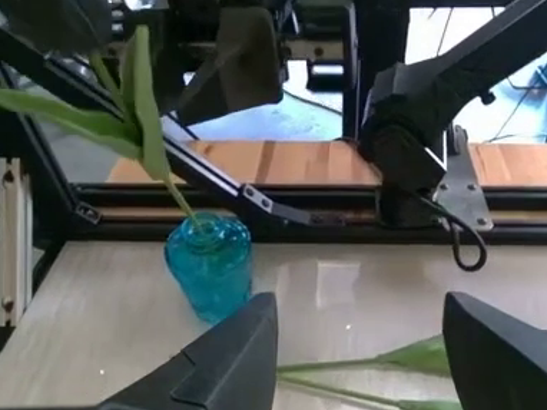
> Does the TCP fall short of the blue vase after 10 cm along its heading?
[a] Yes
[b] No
[a]
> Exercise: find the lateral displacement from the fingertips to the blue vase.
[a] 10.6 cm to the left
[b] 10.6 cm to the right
[a]
